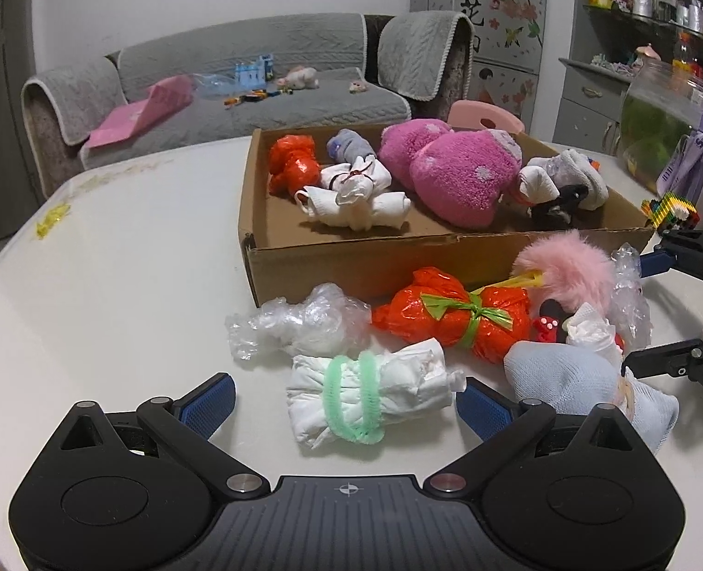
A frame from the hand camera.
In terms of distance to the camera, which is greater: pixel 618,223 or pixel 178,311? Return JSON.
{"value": "pixel 618,223"}

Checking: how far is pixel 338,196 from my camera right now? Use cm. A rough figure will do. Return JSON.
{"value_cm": 22}

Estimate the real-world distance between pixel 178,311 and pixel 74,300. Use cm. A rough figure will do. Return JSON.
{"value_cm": 10}

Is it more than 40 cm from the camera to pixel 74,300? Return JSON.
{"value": false}

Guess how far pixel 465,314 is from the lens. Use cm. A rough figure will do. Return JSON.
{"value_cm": 15}

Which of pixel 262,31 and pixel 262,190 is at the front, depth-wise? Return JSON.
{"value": "pixel 262,190"}

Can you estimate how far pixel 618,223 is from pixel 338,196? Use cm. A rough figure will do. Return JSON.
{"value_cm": 26}

